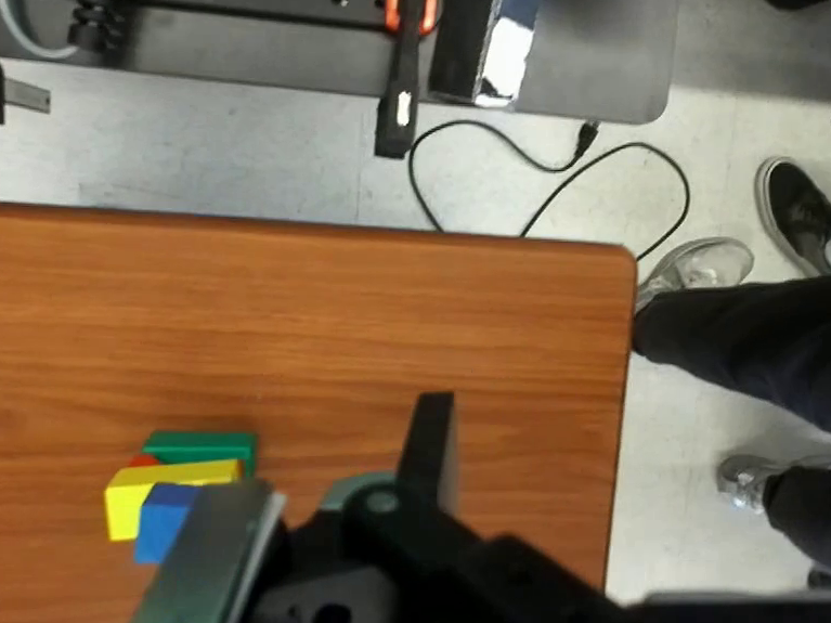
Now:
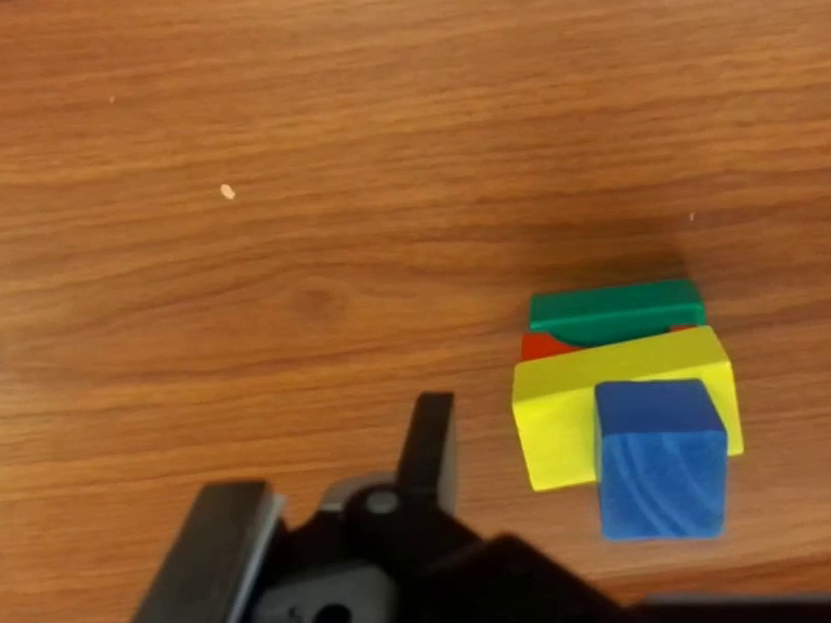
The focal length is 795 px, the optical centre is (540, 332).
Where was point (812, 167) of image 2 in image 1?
[331, 380]
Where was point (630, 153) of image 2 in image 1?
[226, 357]
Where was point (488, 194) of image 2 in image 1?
[135, 367]
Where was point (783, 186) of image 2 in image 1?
[315, 388]
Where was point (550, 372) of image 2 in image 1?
[135, 476]
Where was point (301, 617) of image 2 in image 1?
on the gripper
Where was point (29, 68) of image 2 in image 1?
out of view
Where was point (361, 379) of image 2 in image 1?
[26, 471]
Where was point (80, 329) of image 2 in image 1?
out of view
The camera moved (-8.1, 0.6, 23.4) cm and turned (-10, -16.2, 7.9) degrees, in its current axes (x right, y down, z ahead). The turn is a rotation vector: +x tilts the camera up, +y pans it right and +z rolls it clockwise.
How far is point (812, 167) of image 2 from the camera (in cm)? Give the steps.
Match in image 1: (331, 380)
Lens distortion: small
Corrected for the turn = (331, 380) rotated by (10, 16.2, -7.9) degrees = (559, 253)
Parallax in x = 559 - 812 = -253 px
Pixels from centre = 559 - 540 = 19 px
Depth = (focal length × move right - pixels from centre × move ahead) / parallax = (795 × (-8.1) - 19 × 23.4) / (-253) = (-6439.5 - 444.6) / (-253) = -6884.1 / (-253) = 27.2 cm
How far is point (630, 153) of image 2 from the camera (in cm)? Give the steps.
Match in image 1: (226, 357)
Lens distortion: small
Corrected for the turn = (226, 357) rotated by (10, 16.2, -7.9) degrees = (461, 246)
Parallax in x = 461 - 630 = -169 px
Pixels from centre = 461 - 540 = -79 px
Depth = (focal length × move right - pixels from centre × move ahead) / parallax = (795 × (-8.1) - (-79) × 23.4) / (-169) = (-6439.5 - (-1848.6)) / (-169) = -4590.9 / (-169) = 27.2 cm
